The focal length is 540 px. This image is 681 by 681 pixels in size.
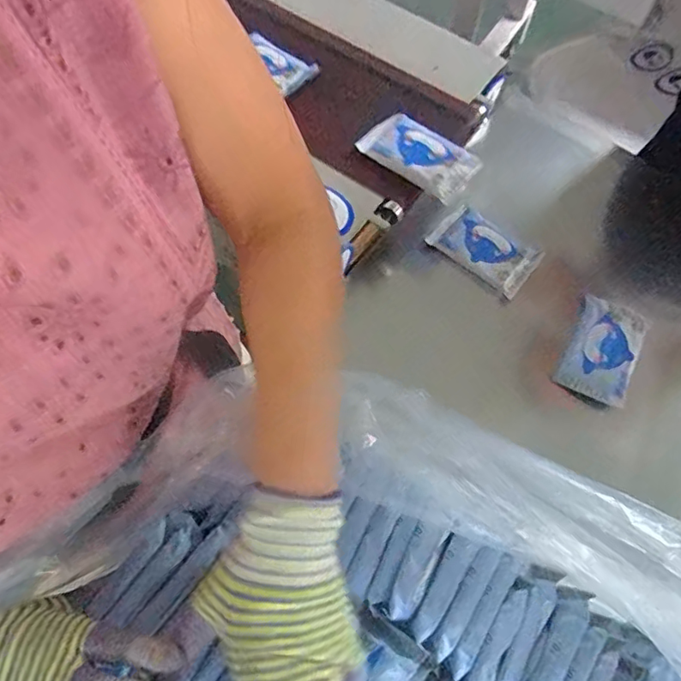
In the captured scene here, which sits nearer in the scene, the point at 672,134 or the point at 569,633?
the point at 569,633

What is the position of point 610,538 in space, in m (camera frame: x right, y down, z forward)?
(0.206, 0.151, 0.410)

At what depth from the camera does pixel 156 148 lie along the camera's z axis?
25.9 centimetres

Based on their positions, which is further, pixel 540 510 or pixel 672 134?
pixel 672 134

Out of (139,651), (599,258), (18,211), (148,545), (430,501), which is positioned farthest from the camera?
(599,258)

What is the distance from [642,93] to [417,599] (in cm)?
118.7

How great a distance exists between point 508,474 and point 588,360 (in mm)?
311

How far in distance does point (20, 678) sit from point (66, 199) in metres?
0.300

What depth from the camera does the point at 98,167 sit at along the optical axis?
225mm

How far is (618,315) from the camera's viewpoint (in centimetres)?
69.7

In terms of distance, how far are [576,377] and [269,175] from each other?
504 mm

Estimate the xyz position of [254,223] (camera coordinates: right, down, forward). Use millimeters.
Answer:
(-52, -71, 329)

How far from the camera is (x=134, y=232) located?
24.5 cm

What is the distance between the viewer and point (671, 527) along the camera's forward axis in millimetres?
399

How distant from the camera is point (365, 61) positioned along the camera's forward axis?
769mm

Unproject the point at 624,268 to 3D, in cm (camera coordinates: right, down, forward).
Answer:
(49.3, -12.5, 95.3)

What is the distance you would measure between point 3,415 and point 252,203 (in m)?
0.175

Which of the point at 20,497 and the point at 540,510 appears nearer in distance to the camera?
the point at 20,497

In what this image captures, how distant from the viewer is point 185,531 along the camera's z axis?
1.334ft

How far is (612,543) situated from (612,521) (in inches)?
0.66

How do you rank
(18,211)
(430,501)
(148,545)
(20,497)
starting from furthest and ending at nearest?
(430,501) > (148,545) > (20,497) > (18,211)

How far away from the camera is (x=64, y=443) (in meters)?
0.308

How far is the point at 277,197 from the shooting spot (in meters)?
0.325
